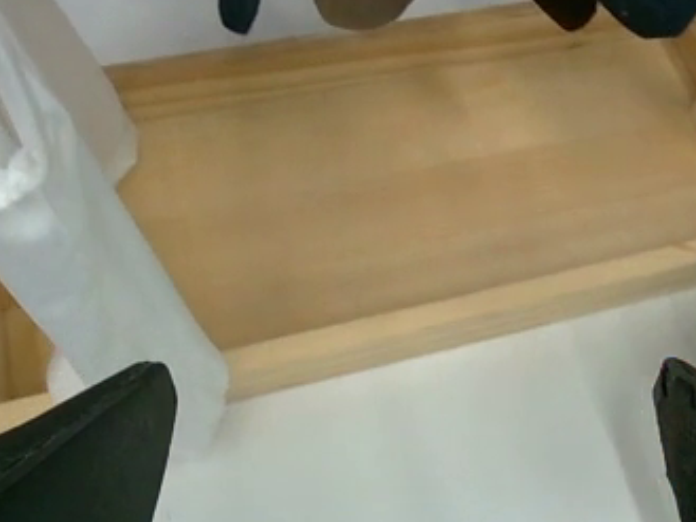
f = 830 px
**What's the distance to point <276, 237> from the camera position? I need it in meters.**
0.57 m

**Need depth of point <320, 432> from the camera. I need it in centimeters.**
51 cm

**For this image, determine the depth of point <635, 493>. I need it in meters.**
0.51 m

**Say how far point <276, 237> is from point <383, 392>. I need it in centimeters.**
13 cm

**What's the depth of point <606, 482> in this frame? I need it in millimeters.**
508 mm

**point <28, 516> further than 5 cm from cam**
Yes

